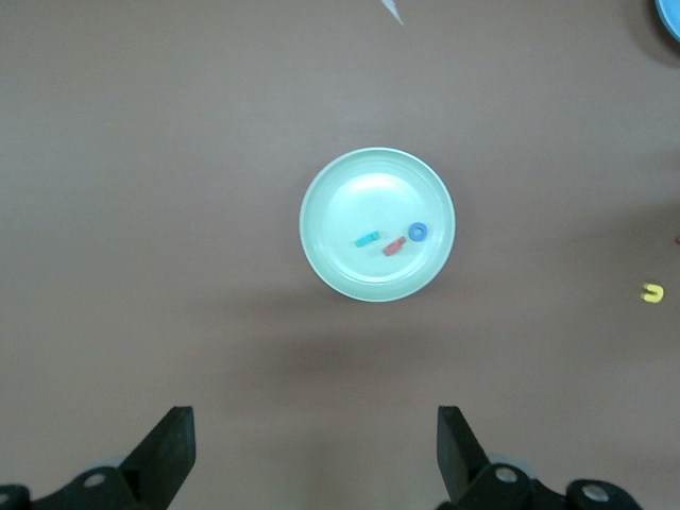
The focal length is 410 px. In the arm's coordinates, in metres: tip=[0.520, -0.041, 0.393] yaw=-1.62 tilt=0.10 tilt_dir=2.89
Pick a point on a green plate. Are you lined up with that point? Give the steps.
Green plate: pixel (341, 197)
Spot straight below the gripper: (341, 252)
Error right in the image ≈ 0.000 m
Error up in the image ≈ 0.072 m
Image right, in the arm's axes = (cos(yaw), sin(yaw)) = (cos(-1.62), sin(-1.62)) = (-0.049, -0.999)
Image up, in the arm's axes = (-sin(yaw), cos(yaw)) = (0.999, -0.049)
Move = error right · image right + error up · image up = 0.000 · (-0.049, -0.999) + 0.072 · (0.999, -0.049) = (0.072, -0.004) m
Target = tip + move = (0.520, -0.041) + (0.072, -0.004) = (0.592, -0.045) m
Length of the move = √(0.072² + (-0.004)²) = 0.072 m
Lined up (within 0.02 m)? 0.072 ≥ 0.02, so no
